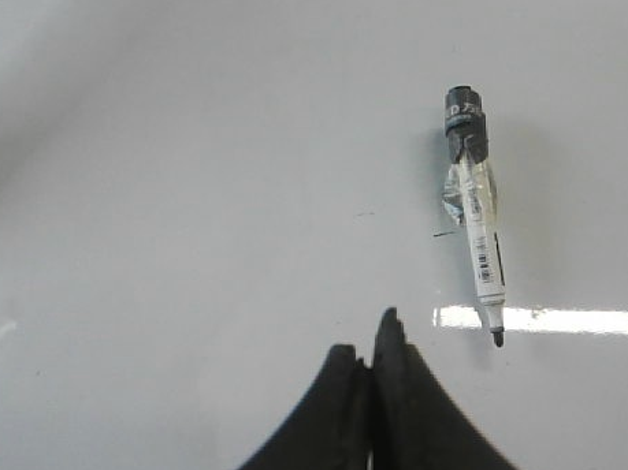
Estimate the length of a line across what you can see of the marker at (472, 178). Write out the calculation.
True size ≈ 13.6 cm
Edge pixels: (459, 86), (496, 344)
Size in pixels = sqrt((496 - 459)^2 + (344 - 86)^2) = 261 px
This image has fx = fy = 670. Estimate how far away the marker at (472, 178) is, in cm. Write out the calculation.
Distance from the camera = focal length * true size / size in pixels = 670 * 13.6 / 261 = 34.9 cm
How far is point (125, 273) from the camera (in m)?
0.365
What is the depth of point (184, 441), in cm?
35.1
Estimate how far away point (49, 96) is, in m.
0.380
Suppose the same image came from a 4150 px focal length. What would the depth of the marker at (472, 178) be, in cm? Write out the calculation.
Distance from the camera = focal length * true size / size in pixels = 4150 * 13.6 / 261 = 216.2 cm
